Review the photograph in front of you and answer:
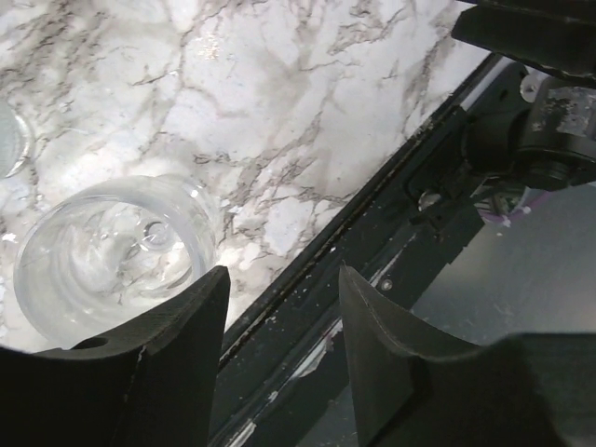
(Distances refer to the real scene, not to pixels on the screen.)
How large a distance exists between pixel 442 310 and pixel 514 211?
5.83 inches

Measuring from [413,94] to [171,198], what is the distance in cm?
25.2

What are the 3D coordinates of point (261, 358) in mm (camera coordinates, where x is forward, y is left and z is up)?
(352, 39, -125)

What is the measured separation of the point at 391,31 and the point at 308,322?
29.2 cm

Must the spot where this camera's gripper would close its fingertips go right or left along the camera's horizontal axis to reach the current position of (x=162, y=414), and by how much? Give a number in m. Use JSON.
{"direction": "left", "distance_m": 0.022}

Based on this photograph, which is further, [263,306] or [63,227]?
[263,306]

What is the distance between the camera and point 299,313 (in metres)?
0.358

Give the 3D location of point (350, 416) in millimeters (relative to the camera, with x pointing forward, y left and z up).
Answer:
(399, -54, -208)

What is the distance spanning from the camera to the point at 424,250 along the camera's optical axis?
0.397m

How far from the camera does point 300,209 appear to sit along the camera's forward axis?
34.0 centimetres

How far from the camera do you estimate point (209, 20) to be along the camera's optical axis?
0.285 metres

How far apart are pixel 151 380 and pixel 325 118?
298 millimetres

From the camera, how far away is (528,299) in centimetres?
47.2

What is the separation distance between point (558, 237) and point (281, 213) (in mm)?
382

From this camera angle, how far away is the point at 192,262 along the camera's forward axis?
0.311 m

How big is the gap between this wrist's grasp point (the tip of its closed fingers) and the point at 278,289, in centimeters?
20.2

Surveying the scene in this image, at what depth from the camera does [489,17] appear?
194 mm

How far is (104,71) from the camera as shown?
10.47 inches

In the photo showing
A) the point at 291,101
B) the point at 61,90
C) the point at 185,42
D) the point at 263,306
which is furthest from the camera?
the point at 263,306

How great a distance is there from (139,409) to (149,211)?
0.250 meters

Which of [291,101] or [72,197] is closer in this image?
[72,197]

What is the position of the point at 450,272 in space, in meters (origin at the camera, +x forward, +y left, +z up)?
(0.416, -0.171, -0.051)

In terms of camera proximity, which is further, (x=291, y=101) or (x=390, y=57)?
(x=390, y=57)

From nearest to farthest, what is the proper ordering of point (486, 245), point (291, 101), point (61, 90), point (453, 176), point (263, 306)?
1. point (61, 90)
2. point (291, 101)
3. point (263, 306)
4. point (453, 176)
5. point (486, 245)

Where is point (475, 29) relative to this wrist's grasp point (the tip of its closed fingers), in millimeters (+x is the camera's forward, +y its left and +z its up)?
(49, -102, 128)

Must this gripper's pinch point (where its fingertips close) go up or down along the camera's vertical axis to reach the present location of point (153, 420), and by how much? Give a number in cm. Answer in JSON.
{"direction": "down", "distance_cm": 1.9}

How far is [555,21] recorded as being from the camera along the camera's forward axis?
17.9cm
